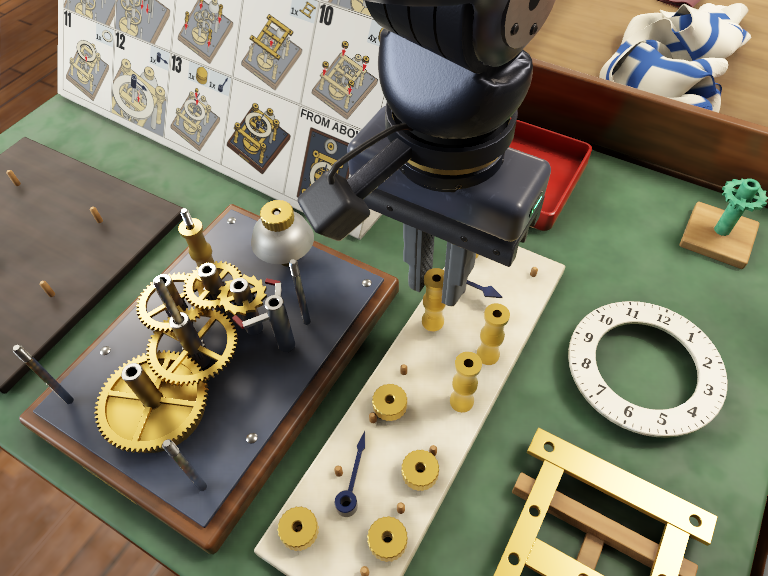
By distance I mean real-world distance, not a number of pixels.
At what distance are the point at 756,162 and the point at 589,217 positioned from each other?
15.6 cm

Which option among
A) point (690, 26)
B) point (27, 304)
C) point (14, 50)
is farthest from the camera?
point (14, 50)

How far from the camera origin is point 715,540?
404 millimetres

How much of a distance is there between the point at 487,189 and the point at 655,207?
0.326 meters

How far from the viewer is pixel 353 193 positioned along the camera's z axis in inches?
11.74

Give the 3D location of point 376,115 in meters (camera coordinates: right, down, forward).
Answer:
(-0.005, -0.104, 0.367)

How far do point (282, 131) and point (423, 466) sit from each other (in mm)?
329

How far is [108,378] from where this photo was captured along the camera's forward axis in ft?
1.440

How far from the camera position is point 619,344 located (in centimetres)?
49.4

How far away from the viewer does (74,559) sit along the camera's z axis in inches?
45.81

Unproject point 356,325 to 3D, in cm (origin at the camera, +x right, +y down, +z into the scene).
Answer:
(-2.2, 3.0, 48.7)

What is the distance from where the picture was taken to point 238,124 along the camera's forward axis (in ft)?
1.931

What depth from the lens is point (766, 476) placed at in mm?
428

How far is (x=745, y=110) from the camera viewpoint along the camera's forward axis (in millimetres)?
662

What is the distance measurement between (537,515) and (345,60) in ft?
1.266

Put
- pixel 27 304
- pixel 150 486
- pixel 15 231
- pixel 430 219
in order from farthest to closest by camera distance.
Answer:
pixel 15 231, pixel 27 304, pixel 150 486, pixel 430 219

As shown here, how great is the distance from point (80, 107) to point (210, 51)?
8.51 inches

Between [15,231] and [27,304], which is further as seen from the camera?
[15,231]

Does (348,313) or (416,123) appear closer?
(416,123)

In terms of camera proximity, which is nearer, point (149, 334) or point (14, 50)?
point (149, 334)

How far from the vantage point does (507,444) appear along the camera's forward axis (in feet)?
1.466

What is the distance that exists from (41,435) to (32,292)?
0.146m

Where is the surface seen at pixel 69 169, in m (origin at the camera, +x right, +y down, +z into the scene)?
(-0.320, -0.121, 0.619)
